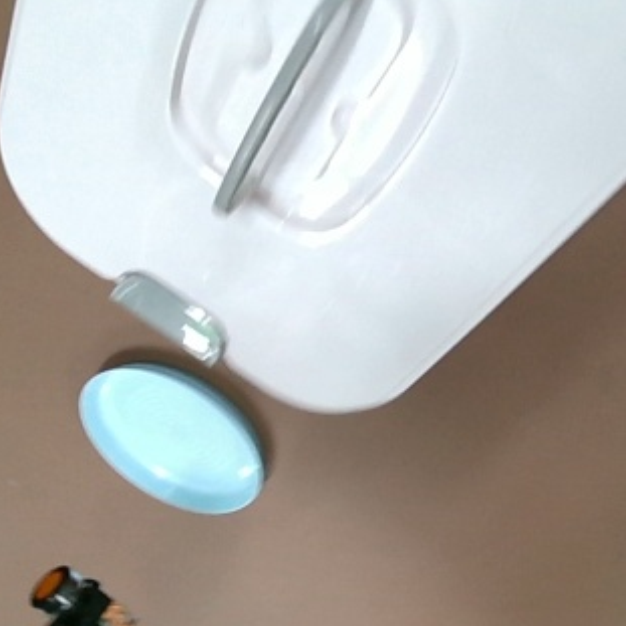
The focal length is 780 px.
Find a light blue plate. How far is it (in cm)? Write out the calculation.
Pixel: (164, 429)
Edge pixels: (90, 381), (258, 493)
Apparent size = √((258 − 90)² + (493 − 381)²) = 202 px
Physical size ≈ 18.7 cm
Depth = focal length × physical size / apparent size = 780 × 18.7 / 202 = 72.2 cm
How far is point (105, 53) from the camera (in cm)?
32.5
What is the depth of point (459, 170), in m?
0.310
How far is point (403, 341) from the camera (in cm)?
38.0
